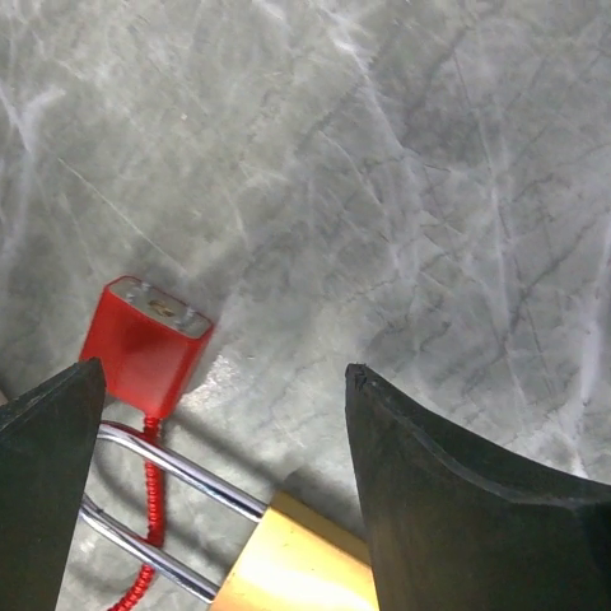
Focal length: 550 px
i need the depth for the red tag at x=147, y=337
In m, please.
From the lens, the red tag at x=147, y=337 is about 0.159 m away.
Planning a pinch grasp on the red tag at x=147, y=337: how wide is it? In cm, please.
To grasp the red tag at x=147, y=337, the gripper must open about 3.3 cm.
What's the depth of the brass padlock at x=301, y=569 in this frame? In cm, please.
Looking through the camera, the brass padlock at x=301, y=569 is about 16.2 cm away.
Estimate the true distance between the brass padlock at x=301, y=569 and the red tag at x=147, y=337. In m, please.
The direct distance between the brass padlock at x=301, y=569 and the red tag at x=147, y=337 works out to 0.082 m.
